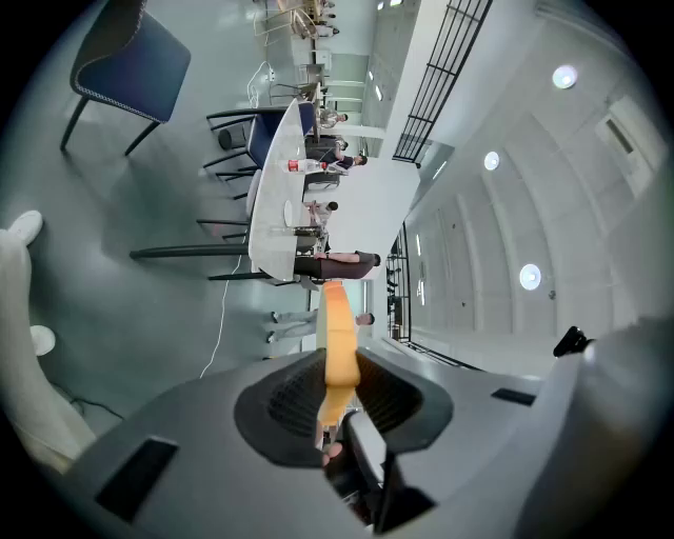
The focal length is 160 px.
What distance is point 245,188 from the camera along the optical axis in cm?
145.7

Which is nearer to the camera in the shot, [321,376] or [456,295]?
[321,376]

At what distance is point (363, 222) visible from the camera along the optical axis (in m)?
3.920

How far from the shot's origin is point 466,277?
4.077 meters

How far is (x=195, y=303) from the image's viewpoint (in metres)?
0.839

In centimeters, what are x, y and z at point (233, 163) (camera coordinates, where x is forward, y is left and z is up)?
(118.6, 99.3, 101.8)

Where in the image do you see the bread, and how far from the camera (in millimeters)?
[338, 337], 107 millimeters

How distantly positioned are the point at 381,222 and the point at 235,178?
136.78 inches

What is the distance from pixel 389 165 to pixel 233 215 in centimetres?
470.3

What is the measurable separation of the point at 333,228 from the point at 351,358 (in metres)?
3.913

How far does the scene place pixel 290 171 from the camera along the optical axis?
2.391 feet

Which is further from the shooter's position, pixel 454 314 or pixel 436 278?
pixel 436 278

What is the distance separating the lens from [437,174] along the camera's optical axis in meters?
4.566

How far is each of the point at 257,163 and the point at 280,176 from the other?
1.868 feet

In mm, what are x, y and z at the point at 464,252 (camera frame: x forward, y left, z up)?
(4196, -3979, 575)

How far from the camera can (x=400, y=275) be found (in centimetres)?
554.8

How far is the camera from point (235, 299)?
1288 millimetres
